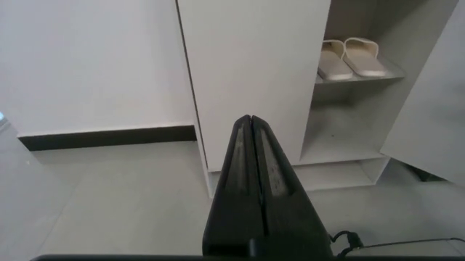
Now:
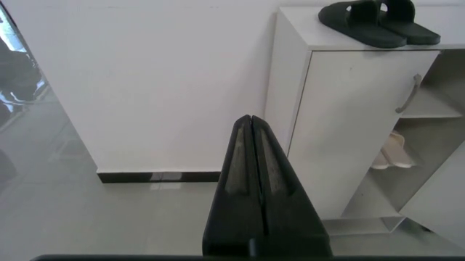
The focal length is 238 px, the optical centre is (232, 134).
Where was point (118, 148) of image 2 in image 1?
[34, 102]
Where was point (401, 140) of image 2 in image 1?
[374, 49]
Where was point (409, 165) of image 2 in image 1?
[383, 73]
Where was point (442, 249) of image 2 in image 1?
[446, 200]
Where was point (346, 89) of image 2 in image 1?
out of view
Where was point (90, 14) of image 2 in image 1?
out of view
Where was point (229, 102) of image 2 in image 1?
[146, 23]
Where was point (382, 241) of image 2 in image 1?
[365, 196]
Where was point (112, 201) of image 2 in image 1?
[36, 168]
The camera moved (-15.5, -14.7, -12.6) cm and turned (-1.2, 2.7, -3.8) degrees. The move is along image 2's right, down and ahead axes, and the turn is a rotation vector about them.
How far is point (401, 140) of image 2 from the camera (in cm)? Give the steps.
Match in image 1: (374, 49)
Lens distortion: small
With the camera's turn undone = (374, 49) rotated by (1.2, -2.7, 3.8) degrees = (365, 55)
Disparity in y = 55 - 140 = -85 px
Pixels from centre = 55 - 134 = -79 px
Depth = (focal length × move down - pixels from centre × move ahead) / disparity = (238 × (-14.7) - (-79) × (-12.6)) / (-85) = (-3498.6 - 995.4) / (-85) = -4494 / (-85) = 52.9 cm
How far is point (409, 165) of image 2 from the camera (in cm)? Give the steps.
Match in image 1: (383, 73)
Lens distortion: small
With the camera's turn undone = (383, 73) rotated by (1.2, -2.7, 3.8) degrees = (372, 79)
Disparity in y = 79 - 165 = -86 px
Pixels from centre = 79 - 134 = -55 px
Depth = (focal length × move down - pixels from centre × move ahead) / disparity = (238 × (-14.7) - (-55) × (-12.6)) / (-86) = (-3498.6 - 693) / (-86) = -4191.6 / (-86) = 48.7 cm
